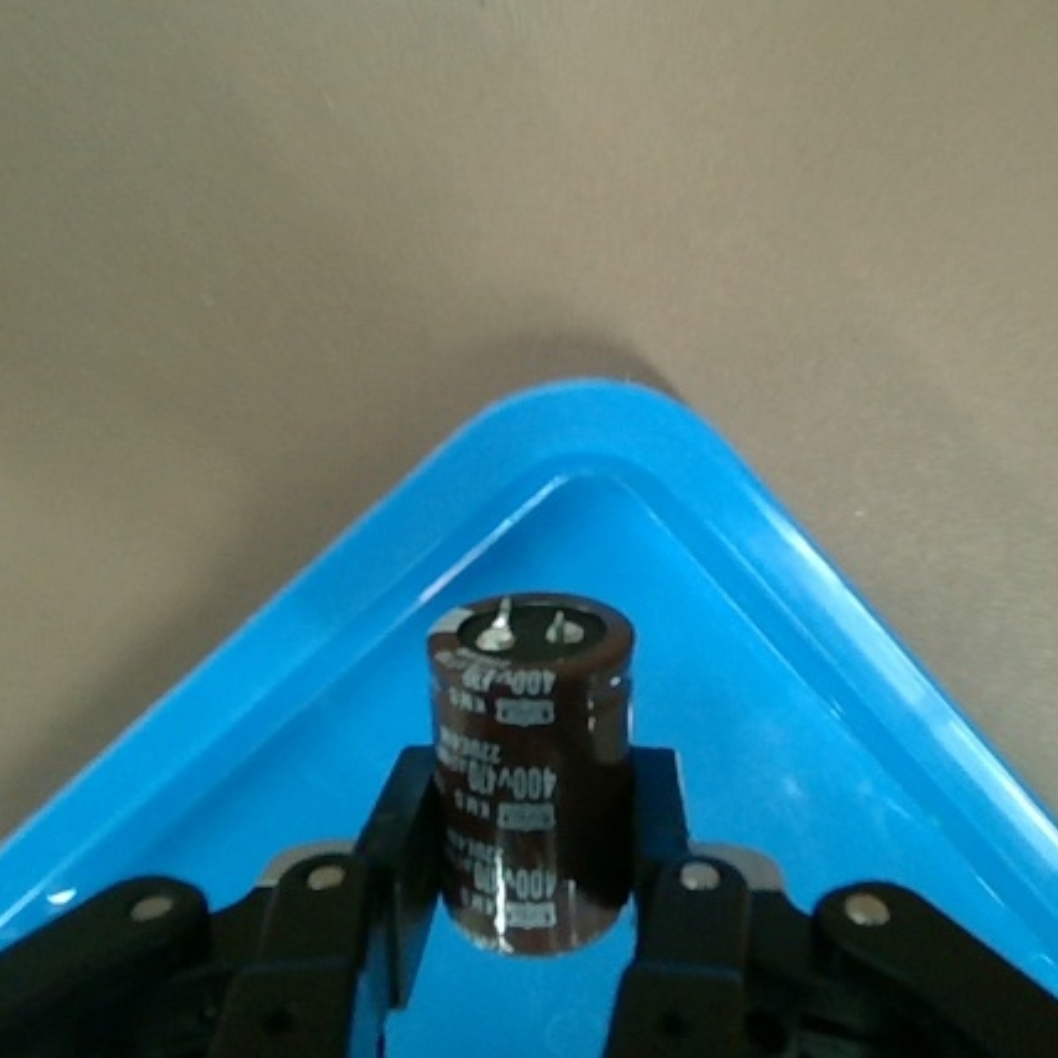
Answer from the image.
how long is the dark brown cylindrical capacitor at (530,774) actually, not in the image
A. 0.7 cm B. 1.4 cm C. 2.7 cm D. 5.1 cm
D.

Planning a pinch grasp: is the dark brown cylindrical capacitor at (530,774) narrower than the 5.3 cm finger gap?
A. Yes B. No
A.

